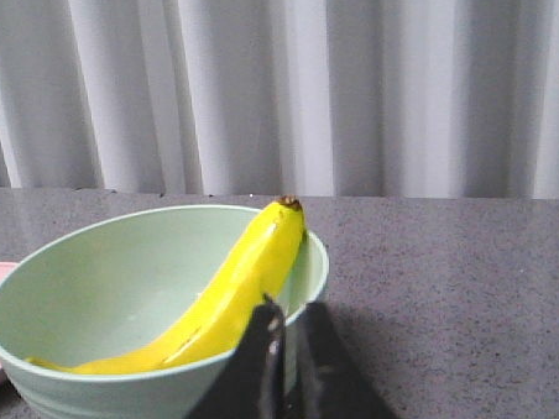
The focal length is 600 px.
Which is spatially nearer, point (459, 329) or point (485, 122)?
point (459, 329)

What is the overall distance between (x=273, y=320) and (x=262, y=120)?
0.640 meters

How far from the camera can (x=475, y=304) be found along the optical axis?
0.477 metres

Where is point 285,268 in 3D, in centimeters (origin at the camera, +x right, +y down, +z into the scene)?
(0.4, 3.8, 38.8)

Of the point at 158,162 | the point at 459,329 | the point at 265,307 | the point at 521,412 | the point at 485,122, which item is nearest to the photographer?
the point at 265,307

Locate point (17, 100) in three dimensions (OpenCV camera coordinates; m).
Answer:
(-0.340, -0.142, 0.790)

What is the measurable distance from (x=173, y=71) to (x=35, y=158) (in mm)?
245

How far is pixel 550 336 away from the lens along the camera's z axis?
43.1cm

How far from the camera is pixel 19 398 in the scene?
1.365 ft

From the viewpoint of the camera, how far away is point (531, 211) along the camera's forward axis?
625mm

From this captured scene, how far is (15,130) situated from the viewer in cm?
80.4

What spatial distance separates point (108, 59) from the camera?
28.78 inches

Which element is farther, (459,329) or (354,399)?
(459,329)

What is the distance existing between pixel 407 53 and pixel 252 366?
60.5 cm

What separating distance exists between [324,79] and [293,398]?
1.935ft

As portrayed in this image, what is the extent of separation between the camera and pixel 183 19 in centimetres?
68.5

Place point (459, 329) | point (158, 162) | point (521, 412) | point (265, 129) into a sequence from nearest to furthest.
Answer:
point (521, 412), point (459, 329), point (265, 129), point (158, 162)

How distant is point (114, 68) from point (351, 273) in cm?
40.3

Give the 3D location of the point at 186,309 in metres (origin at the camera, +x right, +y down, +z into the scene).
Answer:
(-0.069, 0.074, 0.455)

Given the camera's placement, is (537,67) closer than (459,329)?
No

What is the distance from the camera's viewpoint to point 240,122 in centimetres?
73.0

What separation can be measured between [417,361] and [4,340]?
260mm

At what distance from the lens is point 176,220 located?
455 millimetres
